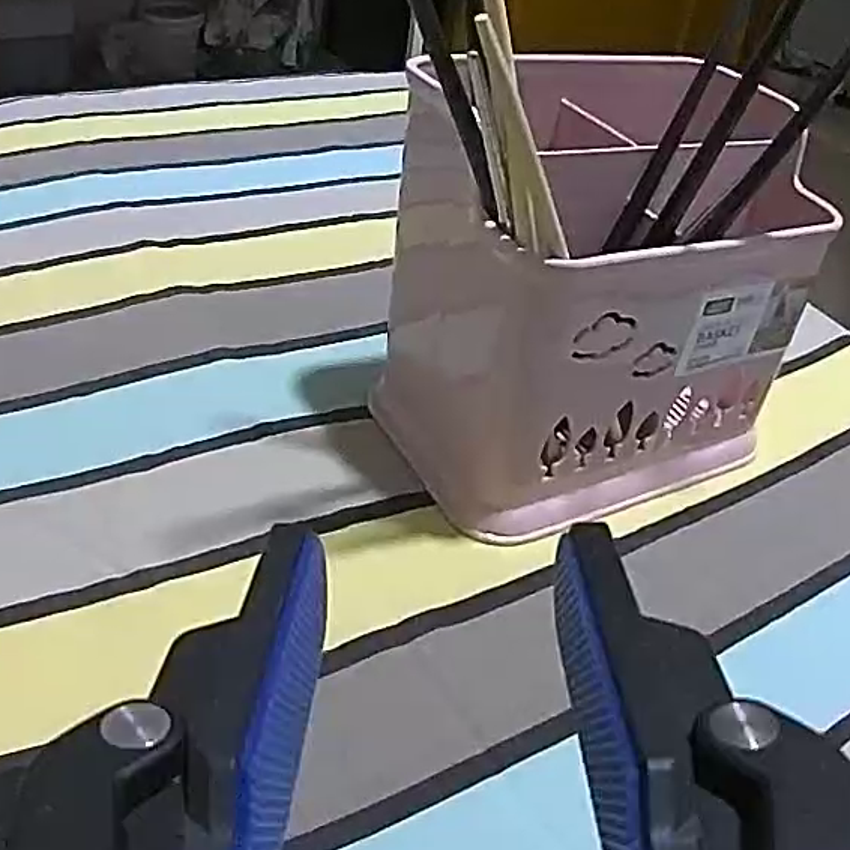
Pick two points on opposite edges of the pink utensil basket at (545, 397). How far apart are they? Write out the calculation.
Real size ≈ 15.2 cm
Edge pixels: (394, 278), (796, 323)
Apparent size = √((796 - 394)² + (323 - 278)²) = 405 px
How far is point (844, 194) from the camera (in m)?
2.771
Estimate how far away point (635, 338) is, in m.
0.293
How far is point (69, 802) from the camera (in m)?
0.066
